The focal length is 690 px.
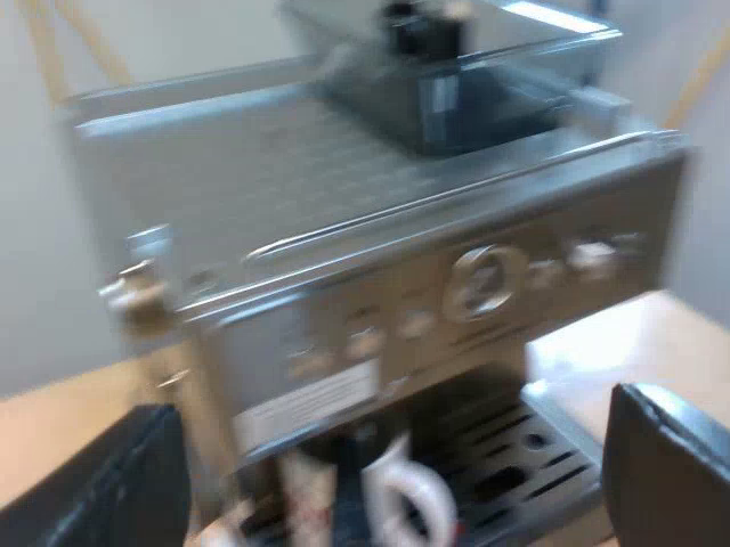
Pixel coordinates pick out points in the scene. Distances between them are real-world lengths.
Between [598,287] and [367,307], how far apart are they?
0.162 metres

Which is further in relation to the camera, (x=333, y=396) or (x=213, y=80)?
(x=213, y=80)

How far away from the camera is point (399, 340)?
0.336 metres

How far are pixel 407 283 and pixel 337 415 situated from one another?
7.6cm

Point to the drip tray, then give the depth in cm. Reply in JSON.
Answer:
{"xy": [535, 456], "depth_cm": 54.5}

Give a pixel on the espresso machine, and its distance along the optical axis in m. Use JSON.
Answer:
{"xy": [376, 227], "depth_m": 0.316}

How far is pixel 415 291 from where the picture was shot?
1.068ft

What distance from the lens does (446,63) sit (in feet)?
1.170

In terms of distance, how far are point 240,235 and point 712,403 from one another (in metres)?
0.548

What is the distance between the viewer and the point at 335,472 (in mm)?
406

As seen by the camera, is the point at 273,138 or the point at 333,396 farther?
the point at 273,138

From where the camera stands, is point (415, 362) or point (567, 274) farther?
point (567, 274)

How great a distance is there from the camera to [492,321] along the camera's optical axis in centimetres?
36.9

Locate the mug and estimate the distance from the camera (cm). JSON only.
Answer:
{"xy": [376, 492], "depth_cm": 43.1}

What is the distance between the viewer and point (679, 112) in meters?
1.404

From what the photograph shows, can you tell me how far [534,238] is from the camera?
0.354 m

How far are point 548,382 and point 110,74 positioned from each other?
1.737 feet

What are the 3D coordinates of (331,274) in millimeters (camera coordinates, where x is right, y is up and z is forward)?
(-18, 7, 294)

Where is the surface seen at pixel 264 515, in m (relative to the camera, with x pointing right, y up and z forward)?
(-0.078, -0.160, 0.495)

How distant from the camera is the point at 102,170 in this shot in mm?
376
